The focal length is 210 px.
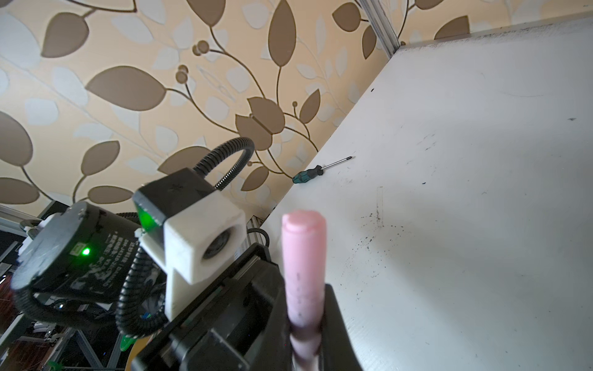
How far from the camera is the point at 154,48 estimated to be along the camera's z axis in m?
0.494

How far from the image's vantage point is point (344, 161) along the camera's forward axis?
558 millimetres

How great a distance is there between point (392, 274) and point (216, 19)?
0.658 meters

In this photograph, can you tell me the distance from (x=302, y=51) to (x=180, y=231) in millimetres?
658

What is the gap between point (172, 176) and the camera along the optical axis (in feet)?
0.332

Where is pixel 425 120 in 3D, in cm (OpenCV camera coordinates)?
(25.8, -12.0, 44.3)

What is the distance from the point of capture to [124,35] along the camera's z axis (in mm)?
466

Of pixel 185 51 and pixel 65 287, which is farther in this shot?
pixel 185 51

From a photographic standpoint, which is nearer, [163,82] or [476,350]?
[476,350]

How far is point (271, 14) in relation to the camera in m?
0.559

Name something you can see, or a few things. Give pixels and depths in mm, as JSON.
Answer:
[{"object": "pink pen", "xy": [304, 263], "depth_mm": 56}, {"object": "green-handled screwdriver", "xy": [308, 173], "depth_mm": 608}]

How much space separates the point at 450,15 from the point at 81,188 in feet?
3.332

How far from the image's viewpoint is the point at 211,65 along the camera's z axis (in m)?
0.548

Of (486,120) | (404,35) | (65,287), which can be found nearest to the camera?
(65,287)

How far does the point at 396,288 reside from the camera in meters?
0.318

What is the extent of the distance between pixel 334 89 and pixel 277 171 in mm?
323

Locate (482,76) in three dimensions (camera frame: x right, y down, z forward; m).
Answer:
(0.346, -0.189, 0.402)

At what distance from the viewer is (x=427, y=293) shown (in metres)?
0.288
